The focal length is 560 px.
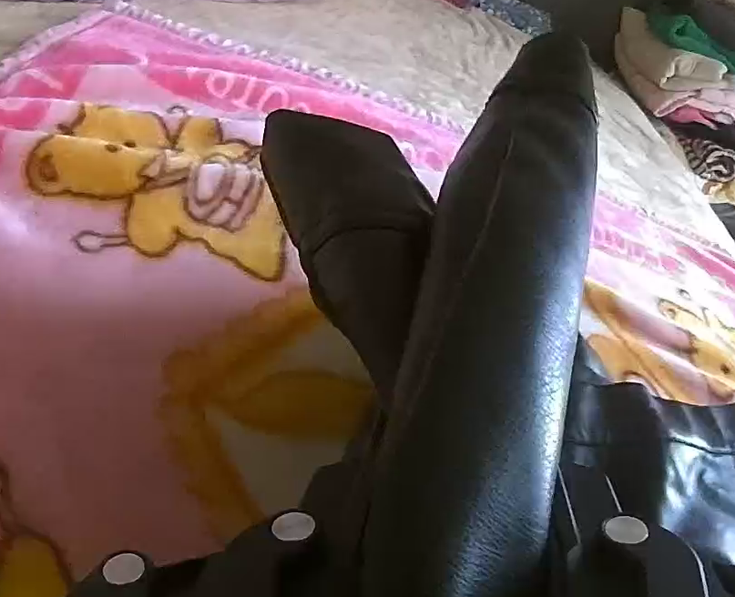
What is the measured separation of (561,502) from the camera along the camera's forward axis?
0.083 m

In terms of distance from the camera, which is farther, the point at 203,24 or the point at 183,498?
the point at 203,24

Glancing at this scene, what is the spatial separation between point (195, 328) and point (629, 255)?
1.633 ft

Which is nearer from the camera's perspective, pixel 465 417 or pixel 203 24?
pixel 465 417

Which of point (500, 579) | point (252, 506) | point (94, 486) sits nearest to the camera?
point (500, 579)

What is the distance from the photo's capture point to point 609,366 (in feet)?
1.371

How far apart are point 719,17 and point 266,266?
1.691 m

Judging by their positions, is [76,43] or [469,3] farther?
[469,3]

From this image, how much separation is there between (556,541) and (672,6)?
1884 millimetres

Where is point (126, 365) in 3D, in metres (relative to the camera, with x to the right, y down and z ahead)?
(-0.123, 0.034, 0.265)

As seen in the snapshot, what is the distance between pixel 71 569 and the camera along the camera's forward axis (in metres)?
0.185

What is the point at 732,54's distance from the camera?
4.325 ft

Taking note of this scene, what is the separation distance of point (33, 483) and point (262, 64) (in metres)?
0.503

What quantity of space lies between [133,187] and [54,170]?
6.0 centimetres

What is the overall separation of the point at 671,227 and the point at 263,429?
70.5cm

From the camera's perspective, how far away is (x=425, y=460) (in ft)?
0.271

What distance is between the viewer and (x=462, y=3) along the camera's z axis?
1.392m

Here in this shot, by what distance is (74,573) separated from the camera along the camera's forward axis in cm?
18.4

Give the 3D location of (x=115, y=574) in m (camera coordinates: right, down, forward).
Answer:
(-0.039, 0.040, 0.070)

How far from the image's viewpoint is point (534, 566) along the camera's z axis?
7.4 cm

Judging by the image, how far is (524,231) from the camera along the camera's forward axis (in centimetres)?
10.6

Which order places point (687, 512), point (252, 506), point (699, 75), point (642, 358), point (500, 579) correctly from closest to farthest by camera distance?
point (500, 579) → point (252, 506) → point (687, 512) → point (642, 358) → point (699, 75)

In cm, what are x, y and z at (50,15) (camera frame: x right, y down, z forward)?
(-39.6, -32.9, 53.4)
